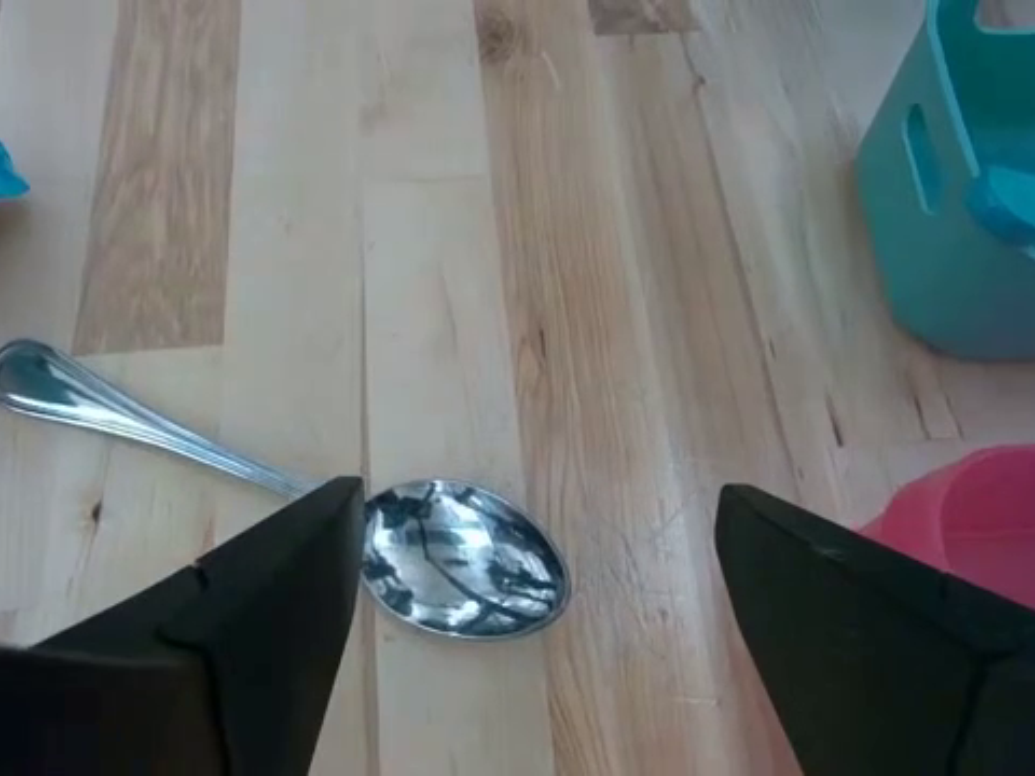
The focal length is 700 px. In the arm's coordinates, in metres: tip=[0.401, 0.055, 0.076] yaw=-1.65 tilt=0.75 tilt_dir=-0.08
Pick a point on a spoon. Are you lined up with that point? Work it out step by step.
Spoon: pixel (438, 548)
Going straight down, the gripper lands at: (522, 571)
Error right in the image ≈ -0.021 m
Error up in the image ≈ 0.005 m
Image right, in the arm's axes = (cos(yaw), sin(yaw)) = (cos(-1.65), sin(-1.65)) = (-0.079, -0.997)
Image up, in the arm's axes = (-sin(yaw), cos(yaw)) = (0.997, -0.079)
Move = error right × image right + error up × image up = -0.021 × (-0.079, -0.997) + 0.005 × (0.997, -0.079) = (0.007, 0.021) m
New position = tip + move = (0.401, 0.055) + (0.007, 0.021) = (0.408, 0.076) m
Distance to move = √(0.007² + 0.021²) = 0.022 m
Lined up (within 0.02 m)? 0.022 ≥ 0.02, so no
